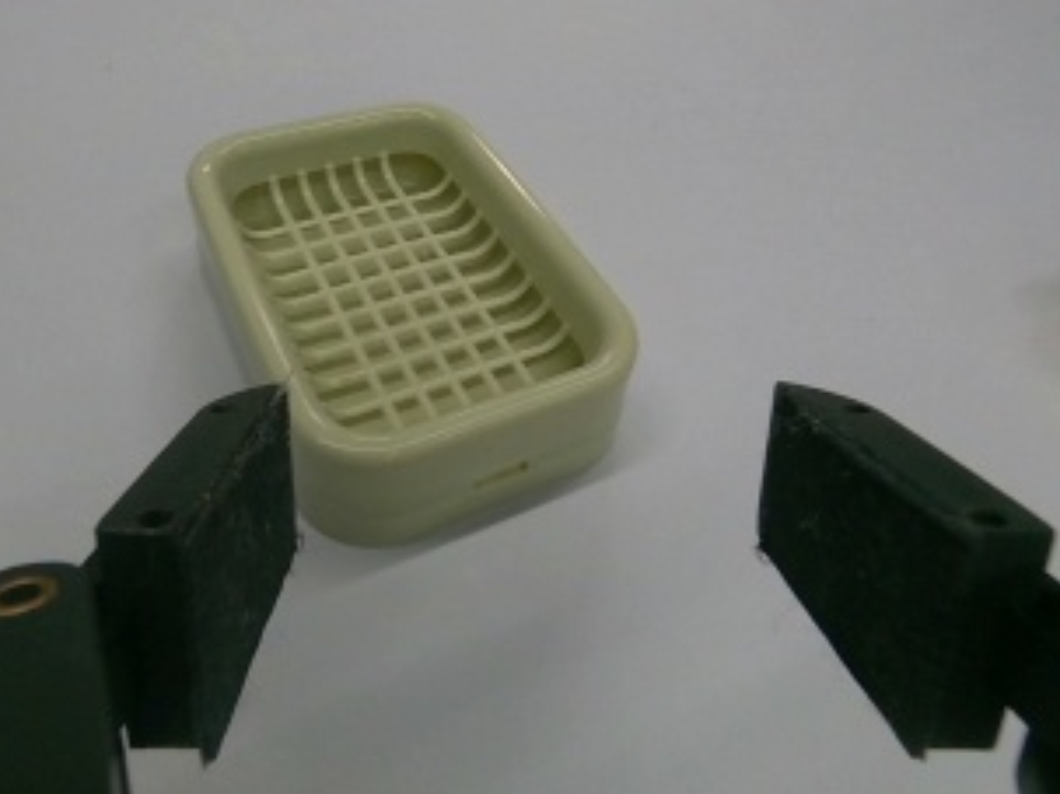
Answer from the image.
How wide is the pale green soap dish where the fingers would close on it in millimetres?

Probably around 85 mm.

